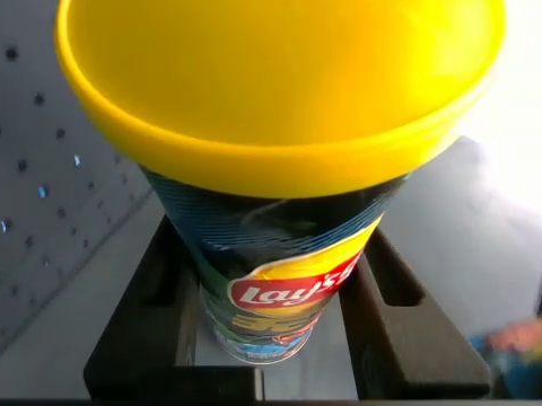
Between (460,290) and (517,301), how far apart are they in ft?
0.125

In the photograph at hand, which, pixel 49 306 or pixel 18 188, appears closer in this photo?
pixel 18 188

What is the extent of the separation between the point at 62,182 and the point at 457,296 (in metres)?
0.277

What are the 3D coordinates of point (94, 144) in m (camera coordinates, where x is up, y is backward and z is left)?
(0.037, -0.223, 0.112)

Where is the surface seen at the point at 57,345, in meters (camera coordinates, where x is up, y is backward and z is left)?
(-0.098, -0.235, 0.146)

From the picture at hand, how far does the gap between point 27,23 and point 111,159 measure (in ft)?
0.333

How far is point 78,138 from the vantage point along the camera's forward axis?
0.210 m

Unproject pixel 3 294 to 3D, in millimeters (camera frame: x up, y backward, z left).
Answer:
(-57, -211, 166)

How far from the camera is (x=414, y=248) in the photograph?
0.951 ft

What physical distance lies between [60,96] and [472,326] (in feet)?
0.967

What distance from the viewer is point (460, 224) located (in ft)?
0.998

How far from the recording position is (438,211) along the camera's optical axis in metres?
0.310

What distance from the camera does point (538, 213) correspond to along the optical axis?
31.4 cm

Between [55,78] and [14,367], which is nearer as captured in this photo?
[55,78]

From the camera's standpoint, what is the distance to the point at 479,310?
26.6cm

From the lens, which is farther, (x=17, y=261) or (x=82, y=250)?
(x=82, y=250)

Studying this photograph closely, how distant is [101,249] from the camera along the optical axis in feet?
0.901

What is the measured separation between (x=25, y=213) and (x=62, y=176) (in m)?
0.030

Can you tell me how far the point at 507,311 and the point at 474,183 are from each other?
111 mm

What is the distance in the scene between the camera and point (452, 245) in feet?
0.963

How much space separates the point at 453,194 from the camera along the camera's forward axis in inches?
12.59
